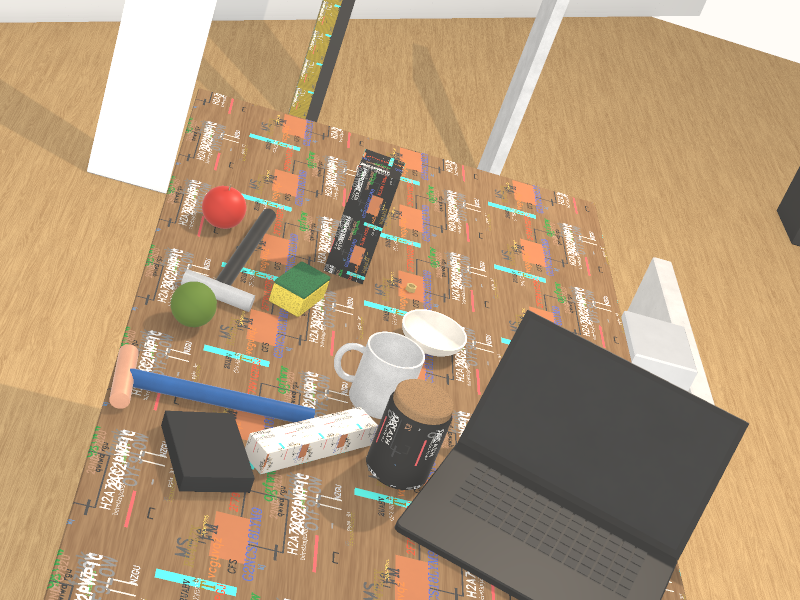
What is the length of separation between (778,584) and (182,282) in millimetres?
1783

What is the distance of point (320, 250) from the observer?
94.21 inches

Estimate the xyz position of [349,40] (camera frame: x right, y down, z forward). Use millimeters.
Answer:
(-182, -937, 5190)

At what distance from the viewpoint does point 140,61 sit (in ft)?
12.076

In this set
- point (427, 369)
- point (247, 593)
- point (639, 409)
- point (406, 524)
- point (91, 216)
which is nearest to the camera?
point (247, 593)

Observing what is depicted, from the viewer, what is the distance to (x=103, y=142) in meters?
3.803

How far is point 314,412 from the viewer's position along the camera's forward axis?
6.485ft

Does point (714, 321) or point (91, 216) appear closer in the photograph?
point (91, 216)

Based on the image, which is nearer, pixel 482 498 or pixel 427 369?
pixel 482 498

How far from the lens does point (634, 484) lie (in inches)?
78.79

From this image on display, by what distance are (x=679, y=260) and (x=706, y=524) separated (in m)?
1.320

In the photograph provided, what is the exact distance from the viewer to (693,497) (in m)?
1.986

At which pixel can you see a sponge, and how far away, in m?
(299,288), 2.197 m

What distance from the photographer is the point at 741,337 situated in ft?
13.912

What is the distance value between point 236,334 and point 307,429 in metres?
0.260

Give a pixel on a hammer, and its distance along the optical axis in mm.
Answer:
(194, 391), 1940 mm

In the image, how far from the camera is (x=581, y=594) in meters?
1.855

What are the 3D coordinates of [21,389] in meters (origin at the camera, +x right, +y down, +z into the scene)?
(-0.800, 0.189, 3.035)

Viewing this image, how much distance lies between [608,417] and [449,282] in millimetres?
508
